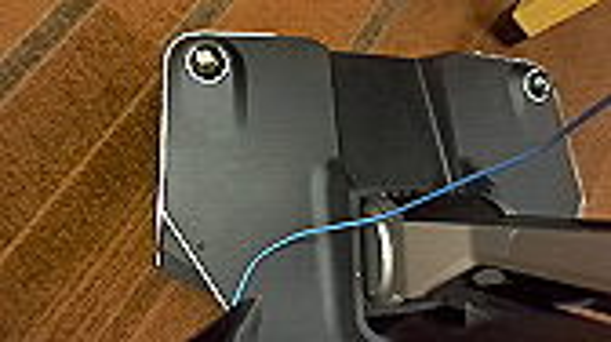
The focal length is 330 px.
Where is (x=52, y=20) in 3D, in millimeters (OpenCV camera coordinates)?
(-497, -298, 649)

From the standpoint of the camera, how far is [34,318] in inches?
23.51

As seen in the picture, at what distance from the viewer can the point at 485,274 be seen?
279 mm

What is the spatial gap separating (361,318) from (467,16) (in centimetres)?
86.5

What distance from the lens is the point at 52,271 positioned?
61.2cm

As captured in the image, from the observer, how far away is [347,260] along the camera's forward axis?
398 millimetres

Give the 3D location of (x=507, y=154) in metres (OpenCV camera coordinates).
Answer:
(0.320, -0.026, 0.523)

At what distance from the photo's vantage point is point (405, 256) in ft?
1.24

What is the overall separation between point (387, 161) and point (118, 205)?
52.1cm

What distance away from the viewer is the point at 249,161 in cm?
42.1

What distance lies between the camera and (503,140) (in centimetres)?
52.6

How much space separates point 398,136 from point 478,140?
124 mm

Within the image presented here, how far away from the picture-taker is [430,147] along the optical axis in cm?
51.8

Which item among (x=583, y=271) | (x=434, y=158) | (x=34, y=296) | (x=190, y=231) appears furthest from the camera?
(x=34, y=296)

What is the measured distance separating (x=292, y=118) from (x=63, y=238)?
0.52m

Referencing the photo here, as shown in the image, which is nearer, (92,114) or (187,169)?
(187,169)

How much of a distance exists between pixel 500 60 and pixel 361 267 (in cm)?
42.8

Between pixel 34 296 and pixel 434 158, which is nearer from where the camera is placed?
pixel 434 158

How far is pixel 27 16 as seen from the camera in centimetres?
64.1

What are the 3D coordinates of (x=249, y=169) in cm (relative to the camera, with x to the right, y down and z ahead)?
(-7.2, -0.2, 42.1)

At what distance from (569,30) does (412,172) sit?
873mm

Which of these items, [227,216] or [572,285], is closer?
[572,285]

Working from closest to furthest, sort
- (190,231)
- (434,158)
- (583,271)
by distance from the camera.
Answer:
(583,271), (190,231), (434,158)
